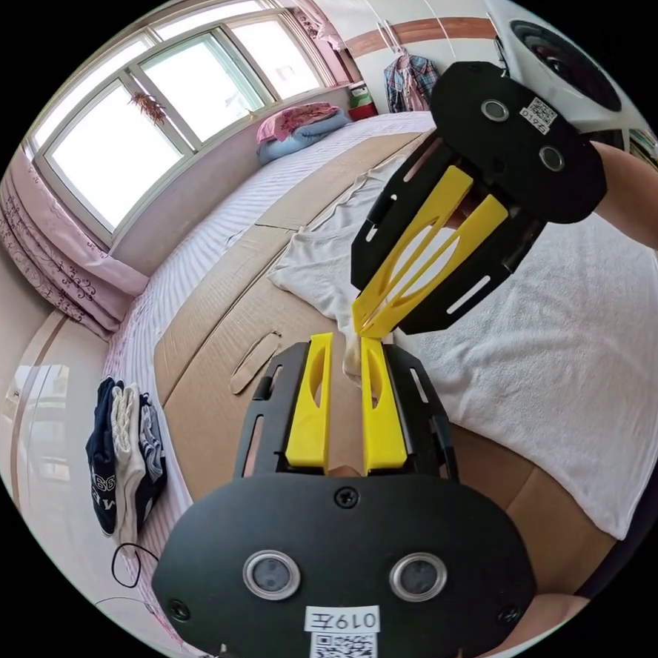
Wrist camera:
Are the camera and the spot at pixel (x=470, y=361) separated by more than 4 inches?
Yep.
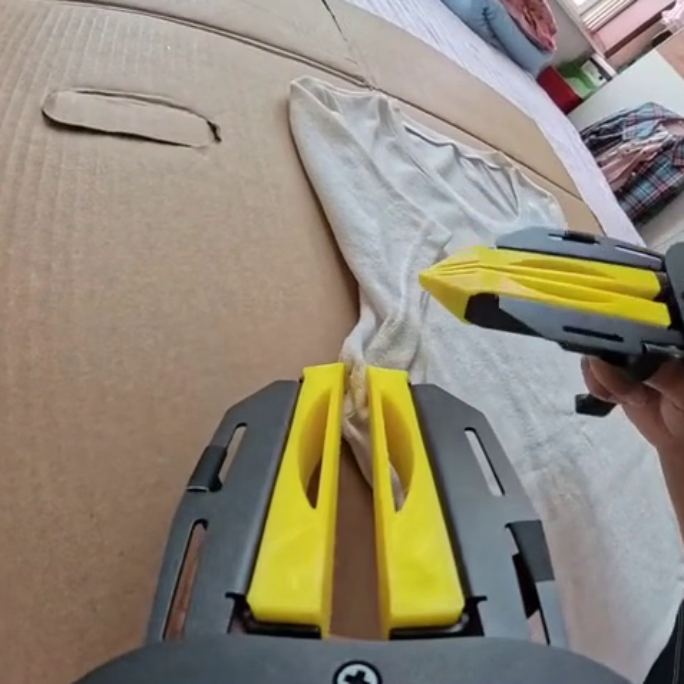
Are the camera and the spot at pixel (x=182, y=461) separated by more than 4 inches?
Yep.
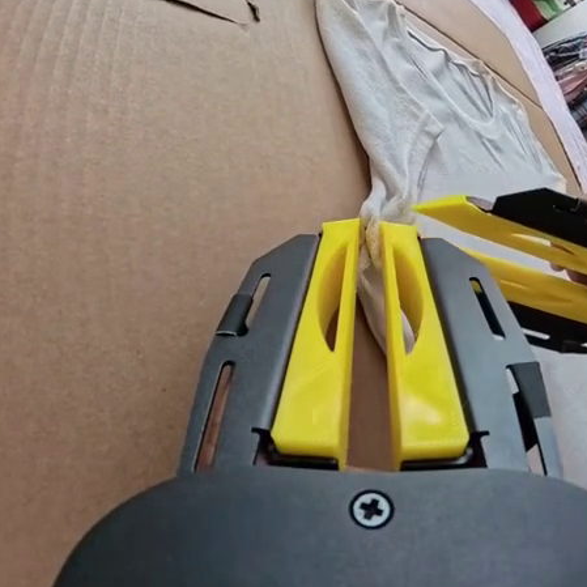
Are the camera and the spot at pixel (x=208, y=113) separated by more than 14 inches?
Nope.
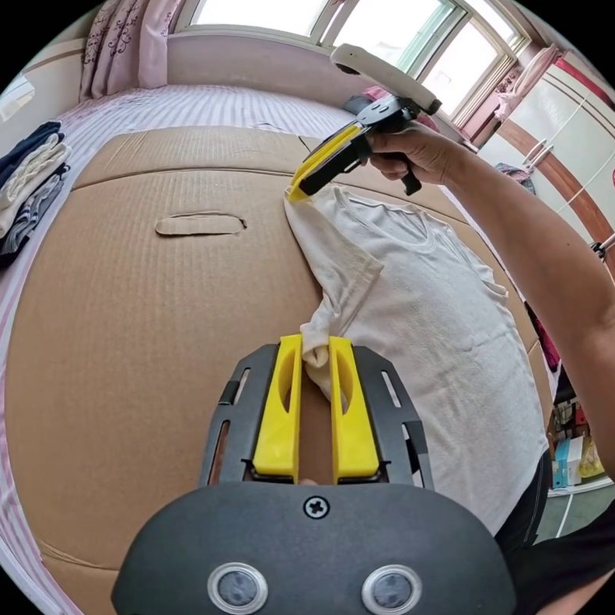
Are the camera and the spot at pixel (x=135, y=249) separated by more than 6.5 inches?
Yep.
